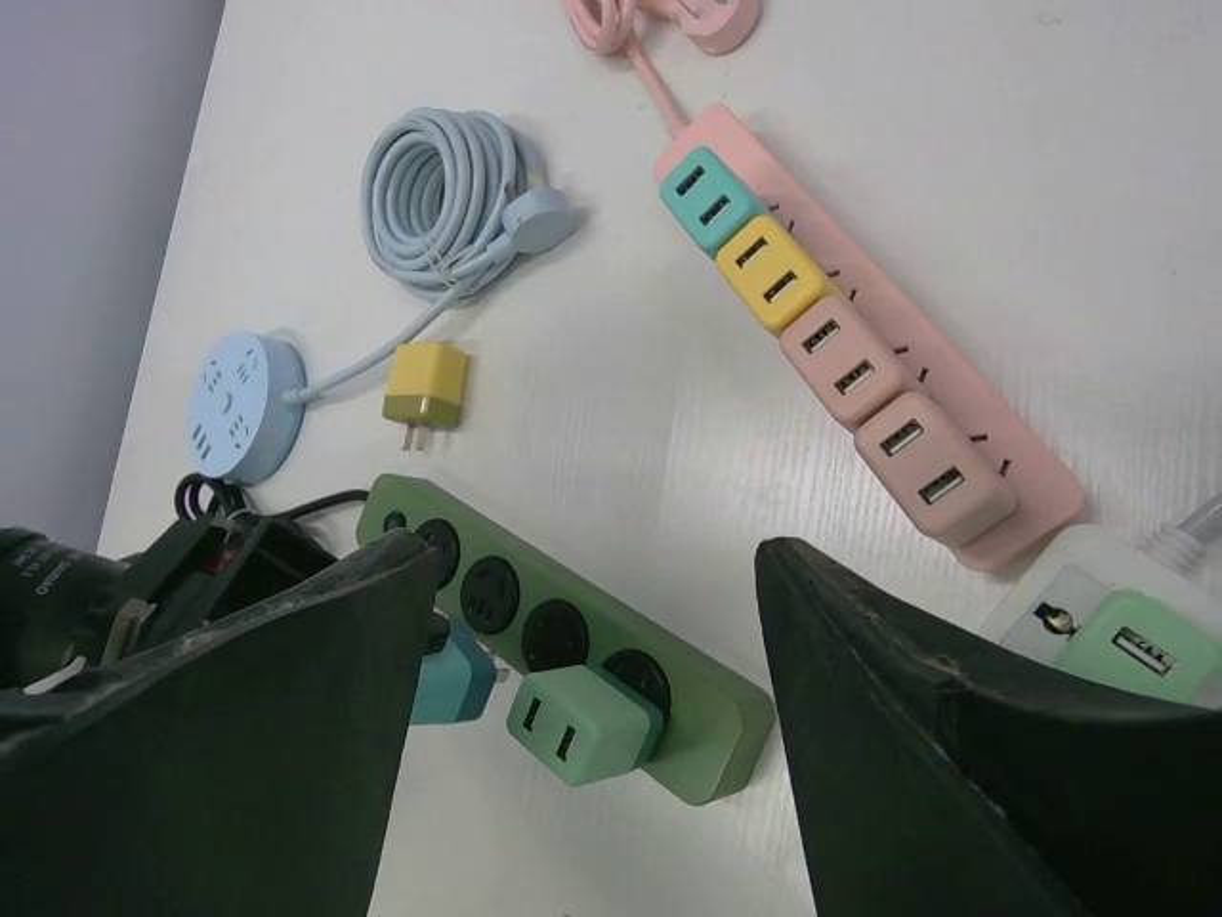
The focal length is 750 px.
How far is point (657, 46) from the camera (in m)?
0.401
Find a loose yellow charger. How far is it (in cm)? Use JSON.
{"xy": [424, 388], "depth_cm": 41.4}
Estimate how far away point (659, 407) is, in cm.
35.8
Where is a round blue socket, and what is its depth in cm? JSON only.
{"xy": [249, 405], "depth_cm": 50.9}
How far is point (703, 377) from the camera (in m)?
0.348
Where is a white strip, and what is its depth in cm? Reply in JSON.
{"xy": [1081, 556], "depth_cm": 22.6}
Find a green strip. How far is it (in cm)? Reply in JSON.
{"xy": [711, 723], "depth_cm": 28.2}
